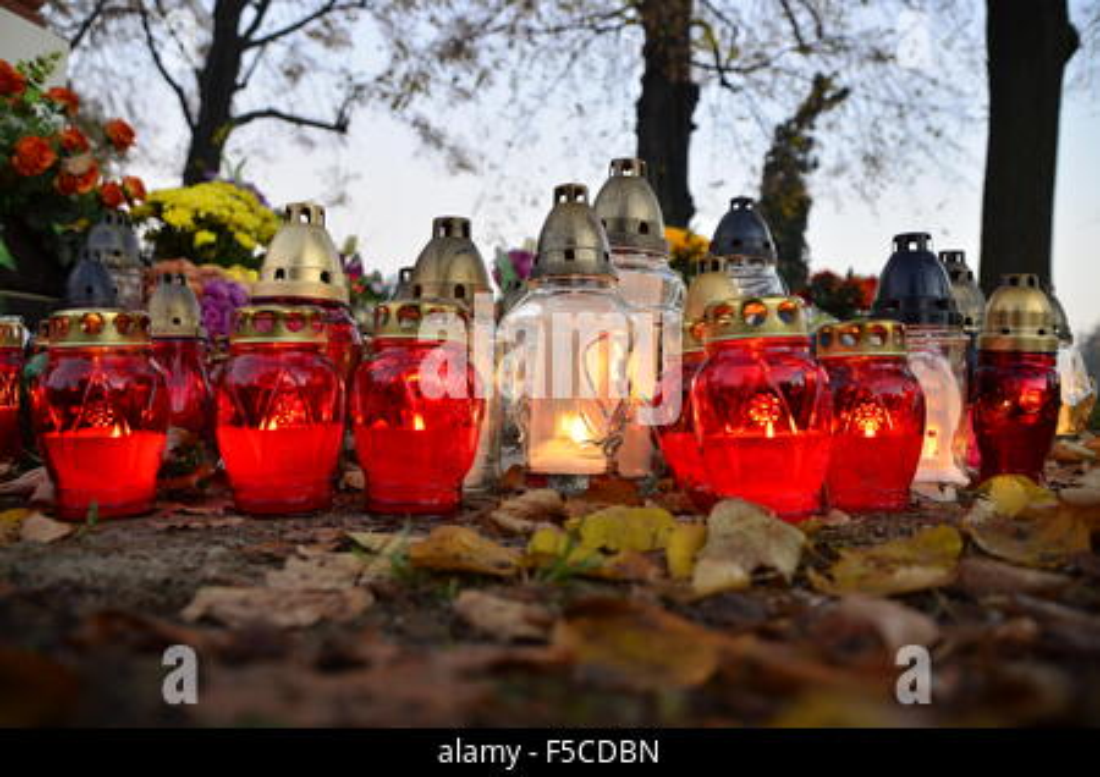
> What size is the white glass candle lantern at (644, 299) along its longest edge? (Unit: metres)
0.256
> What size is the gold decorative lantern rim at (99, 328) along its longest edge? (Unit: metres)
0.063
> What size is the fallen dry leaf at (277, 607) along its longest edge? (Unit: metres)
0.089
> What size is the red glass candle lantern at (680, 382) along its longest edge? (Unit: metres)
0.157
> In three-dimensional space, how far apart are the fallen dry leaf at (277, 607) and the red glass candle lantern at (680, 382)? (Unit: metres)
0.403
> Estimate the distance from the camera to the gold decorative lantern rim at (99, 328). (Unit: metres)
0.727
